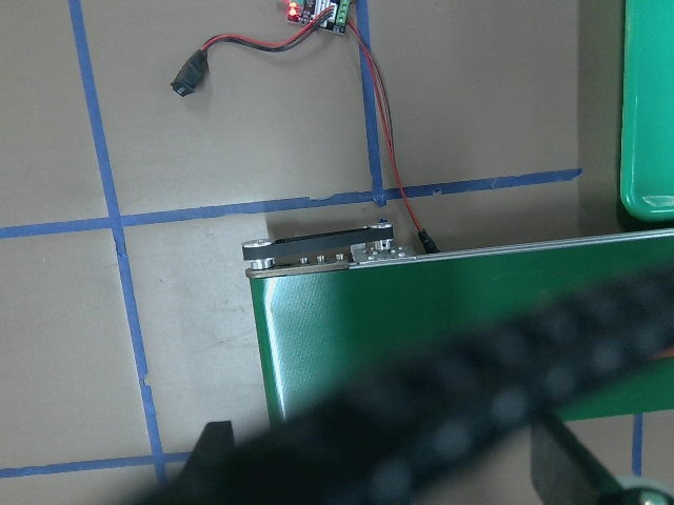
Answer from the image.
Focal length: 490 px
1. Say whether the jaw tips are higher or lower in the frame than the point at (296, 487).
In the frame, the jaw tips appear higher than the point at (296, 487).
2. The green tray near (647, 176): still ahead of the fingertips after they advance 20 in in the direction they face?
no
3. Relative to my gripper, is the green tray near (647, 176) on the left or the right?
Confirmed: right.
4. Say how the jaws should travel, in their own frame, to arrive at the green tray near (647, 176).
The gripper should go 10.2 in right, 3.8 in up and 11.4 in forward.
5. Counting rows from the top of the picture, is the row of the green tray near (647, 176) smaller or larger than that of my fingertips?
The row number is smaller for the green tray near (647, 176).
